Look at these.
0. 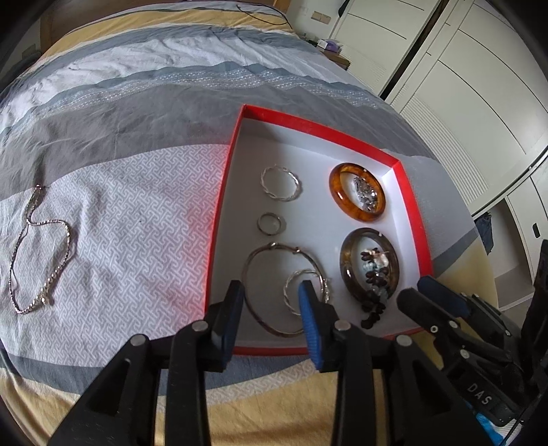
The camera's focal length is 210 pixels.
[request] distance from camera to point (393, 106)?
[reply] 0.990 meters
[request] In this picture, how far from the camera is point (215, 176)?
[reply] 0.178 meters
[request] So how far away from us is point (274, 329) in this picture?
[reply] 0.139 meters
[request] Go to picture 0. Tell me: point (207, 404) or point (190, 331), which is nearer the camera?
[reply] point (190, 331)
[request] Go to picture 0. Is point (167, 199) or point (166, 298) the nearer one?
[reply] point (166, 298)
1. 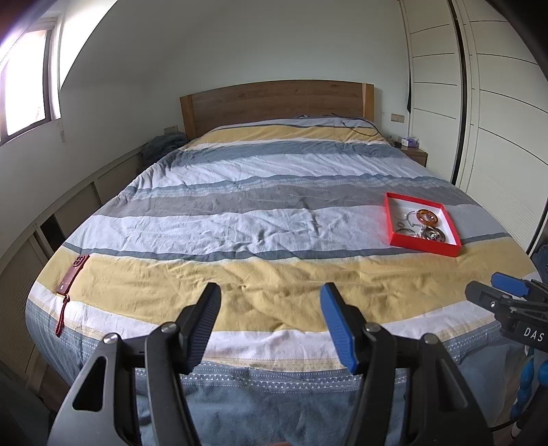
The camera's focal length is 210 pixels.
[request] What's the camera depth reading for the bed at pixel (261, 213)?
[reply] 0.582 meters
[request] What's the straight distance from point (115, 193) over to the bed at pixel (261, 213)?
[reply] 1.576 meters
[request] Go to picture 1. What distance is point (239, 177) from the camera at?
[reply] 0.823 meters
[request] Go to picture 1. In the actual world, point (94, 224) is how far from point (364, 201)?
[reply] 0.960 meters
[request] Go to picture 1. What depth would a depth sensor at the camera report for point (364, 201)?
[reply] 0.597 meters
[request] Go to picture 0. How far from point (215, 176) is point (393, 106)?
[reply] 1.373 meters
